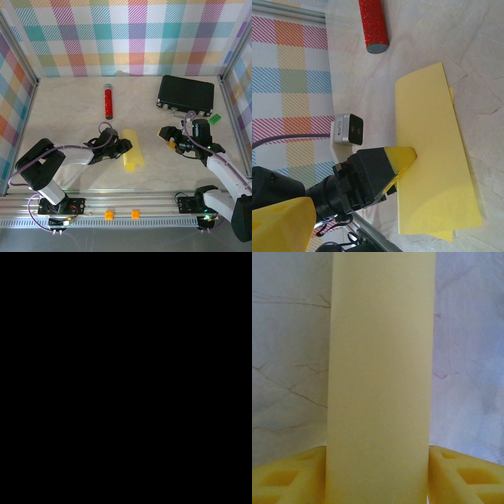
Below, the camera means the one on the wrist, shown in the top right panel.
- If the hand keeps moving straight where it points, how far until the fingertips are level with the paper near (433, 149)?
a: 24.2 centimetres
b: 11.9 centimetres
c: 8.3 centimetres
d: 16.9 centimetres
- d
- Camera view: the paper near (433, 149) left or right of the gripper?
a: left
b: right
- b
